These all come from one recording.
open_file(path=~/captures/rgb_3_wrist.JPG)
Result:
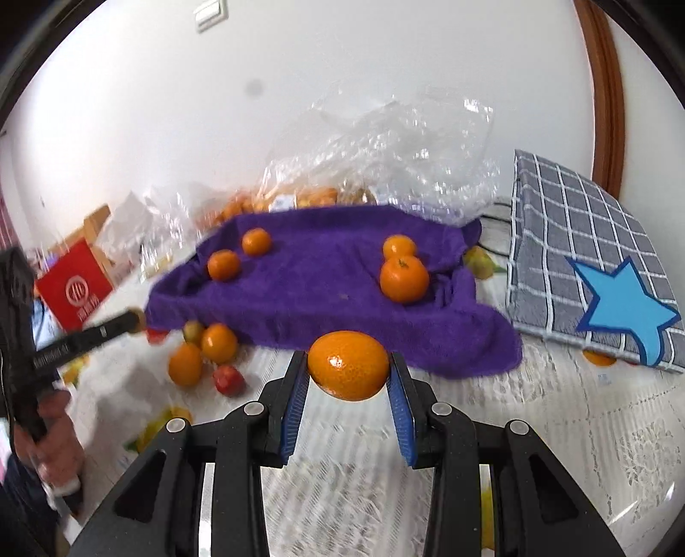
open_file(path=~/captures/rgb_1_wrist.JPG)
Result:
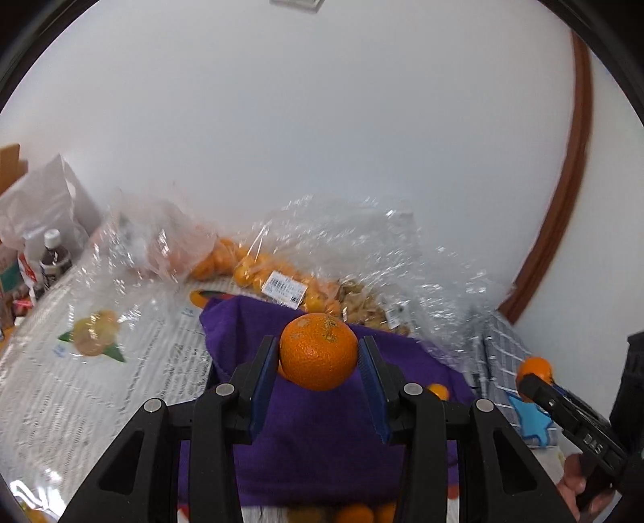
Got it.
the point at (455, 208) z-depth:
0.445m.
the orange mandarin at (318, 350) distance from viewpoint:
0.109m.
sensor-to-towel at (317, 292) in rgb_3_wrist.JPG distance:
0.258m.
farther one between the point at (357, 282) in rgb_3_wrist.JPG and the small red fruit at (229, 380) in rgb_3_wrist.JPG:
The point at (357, 282) in rgb_3_wrist.JPG.
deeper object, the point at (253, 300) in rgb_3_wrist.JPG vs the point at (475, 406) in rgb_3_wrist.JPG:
The point at (253, 300) in rgb_3_wrist.JPG.
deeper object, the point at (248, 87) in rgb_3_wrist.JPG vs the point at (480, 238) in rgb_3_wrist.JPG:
The point at (248, 87) in rgb_3_wrist.JPG.
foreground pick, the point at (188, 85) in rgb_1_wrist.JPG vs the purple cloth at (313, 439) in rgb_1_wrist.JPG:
The purple cloth at (313, 439) in rgb_1_wrist.JPG.
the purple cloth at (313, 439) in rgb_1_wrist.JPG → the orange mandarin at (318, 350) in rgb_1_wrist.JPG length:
0.140m.
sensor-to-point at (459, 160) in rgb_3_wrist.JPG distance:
0.281m.
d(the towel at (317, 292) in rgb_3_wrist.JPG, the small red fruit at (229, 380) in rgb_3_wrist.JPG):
0.122m.
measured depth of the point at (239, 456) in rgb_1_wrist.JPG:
0.151m.
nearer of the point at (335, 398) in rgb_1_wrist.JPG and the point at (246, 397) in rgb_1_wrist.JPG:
The point at (246, 397) in rgb_1_wrist.JPG.
